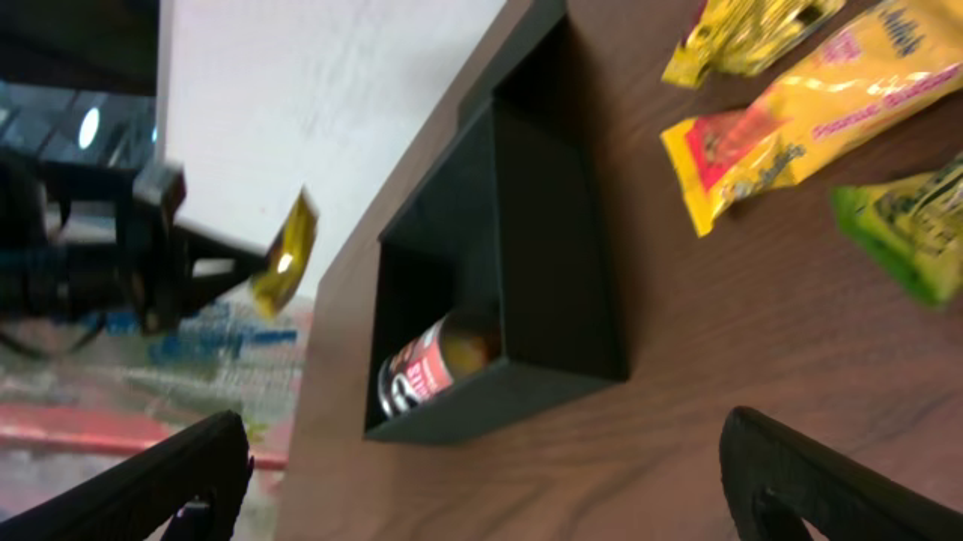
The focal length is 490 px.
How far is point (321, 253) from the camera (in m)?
1.027
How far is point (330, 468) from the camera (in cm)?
67.2
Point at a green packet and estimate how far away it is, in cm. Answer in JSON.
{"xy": [900, 217], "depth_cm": 14.5}
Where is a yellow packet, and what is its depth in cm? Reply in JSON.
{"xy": [880, 69], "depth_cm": 17.2}
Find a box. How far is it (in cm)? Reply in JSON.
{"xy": [513, 239], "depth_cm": 26.3}
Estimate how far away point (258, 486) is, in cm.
108.2
